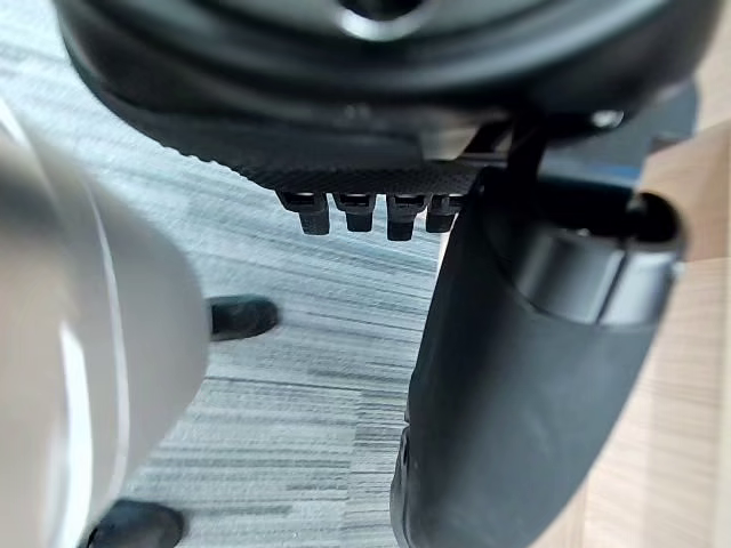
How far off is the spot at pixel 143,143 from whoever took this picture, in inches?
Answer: Approx. 20.4 in.
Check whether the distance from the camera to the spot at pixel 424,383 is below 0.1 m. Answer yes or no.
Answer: Yes.
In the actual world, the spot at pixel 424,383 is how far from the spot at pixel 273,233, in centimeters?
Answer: Approx. 55.4 cm.
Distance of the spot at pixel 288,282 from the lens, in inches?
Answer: Approx. 22.8 in.
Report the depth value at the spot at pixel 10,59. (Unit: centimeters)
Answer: Approx. 45.7 cm.
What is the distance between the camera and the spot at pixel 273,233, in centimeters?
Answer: Approx. 57.7 cm.
